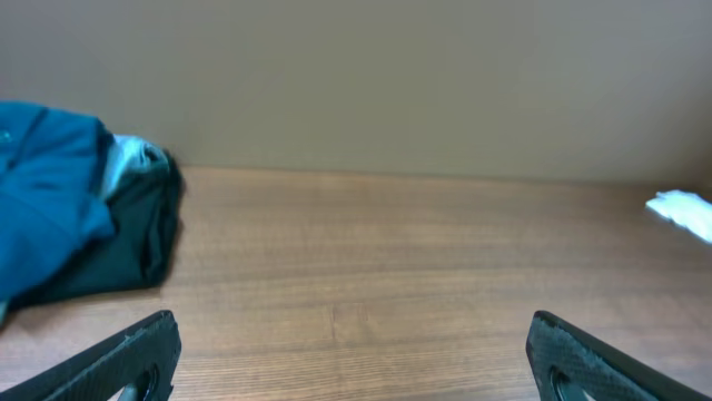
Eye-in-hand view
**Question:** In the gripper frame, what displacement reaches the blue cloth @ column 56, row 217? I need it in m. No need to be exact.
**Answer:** 0.28 meters left / 0.09 meters down / 0.22 meters forward

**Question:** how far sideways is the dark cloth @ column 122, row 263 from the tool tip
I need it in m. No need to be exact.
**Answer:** 0.23 meters left

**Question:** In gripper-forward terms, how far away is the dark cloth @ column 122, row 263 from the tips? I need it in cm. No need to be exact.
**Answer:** 22 centimeters

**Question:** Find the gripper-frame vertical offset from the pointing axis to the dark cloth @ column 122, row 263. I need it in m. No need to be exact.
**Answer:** 0.14 meters down

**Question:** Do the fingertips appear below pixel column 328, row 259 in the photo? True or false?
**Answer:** true

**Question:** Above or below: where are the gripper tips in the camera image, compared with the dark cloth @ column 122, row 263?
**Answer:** below

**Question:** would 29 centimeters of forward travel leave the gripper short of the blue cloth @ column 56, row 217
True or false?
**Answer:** false

